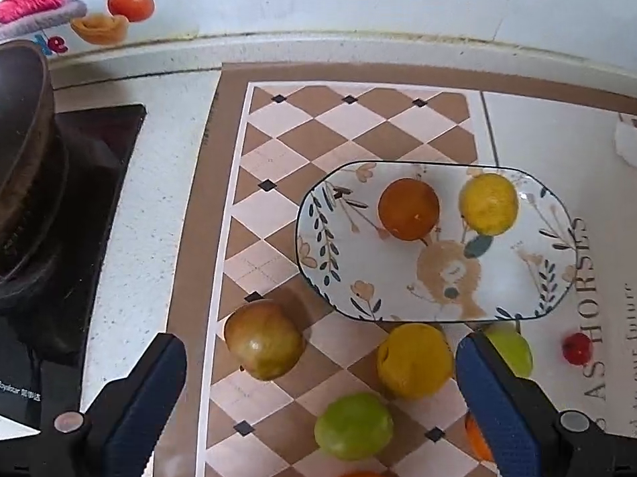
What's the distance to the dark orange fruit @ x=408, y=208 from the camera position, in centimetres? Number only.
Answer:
34.6
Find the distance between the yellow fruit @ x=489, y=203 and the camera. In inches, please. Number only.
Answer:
13.6
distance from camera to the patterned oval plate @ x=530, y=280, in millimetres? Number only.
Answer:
361
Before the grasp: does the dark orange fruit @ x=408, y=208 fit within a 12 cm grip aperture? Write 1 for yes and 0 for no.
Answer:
1
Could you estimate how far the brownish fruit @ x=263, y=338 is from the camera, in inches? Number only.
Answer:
11.9
